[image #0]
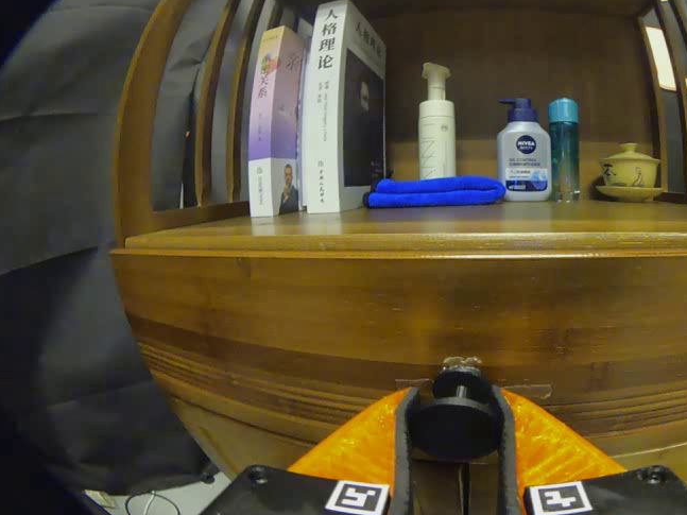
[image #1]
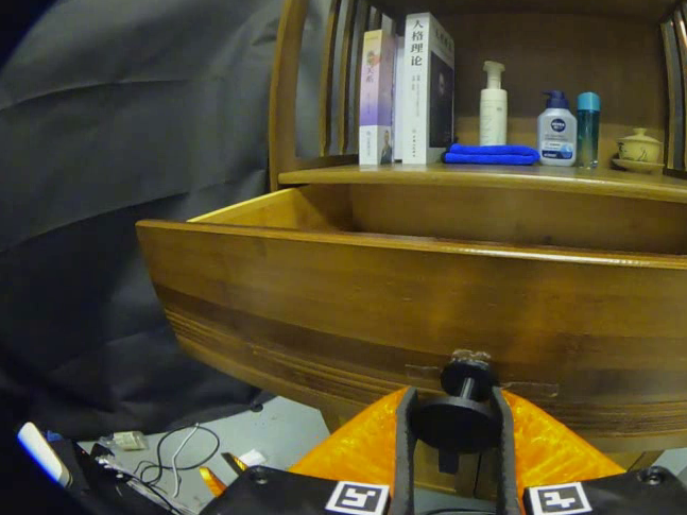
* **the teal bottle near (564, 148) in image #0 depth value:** 31.4 centimetres
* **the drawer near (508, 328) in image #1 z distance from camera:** 13.2 centimetres
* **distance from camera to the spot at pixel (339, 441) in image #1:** 10.2 centimetres
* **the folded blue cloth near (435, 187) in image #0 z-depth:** 32.2 centimetres
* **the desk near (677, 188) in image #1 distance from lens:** 19.5 centimetres
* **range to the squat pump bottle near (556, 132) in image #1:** 40.8 centimetres
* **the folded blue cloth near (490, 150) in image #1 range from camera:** 43.0 centimetres
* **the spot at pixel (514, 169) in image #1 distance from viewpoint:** 34.0 centimetres
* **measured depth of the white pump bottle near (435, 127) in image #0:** 35.7 centimetres
